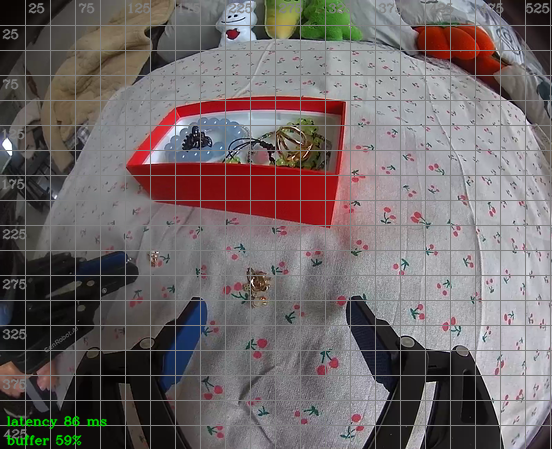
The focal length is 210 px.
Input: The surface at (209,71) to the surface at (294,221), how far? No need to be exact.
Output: ~38 centimeters
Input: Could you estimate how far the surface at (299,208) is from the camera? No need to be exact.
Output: ~14 centimeters
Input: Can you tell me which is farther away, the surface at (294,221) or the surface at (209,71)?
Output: the surface at (209,71)
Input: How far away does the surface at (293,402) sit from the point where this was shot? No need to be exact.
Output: ~10 centimeters
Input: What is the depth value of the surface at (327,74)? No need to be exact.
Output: ~24 centimeters
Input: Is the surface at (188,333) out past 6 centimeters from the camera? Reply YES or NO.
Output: YES
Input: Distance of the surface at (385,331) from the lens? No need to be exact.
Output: ~8 centimeters
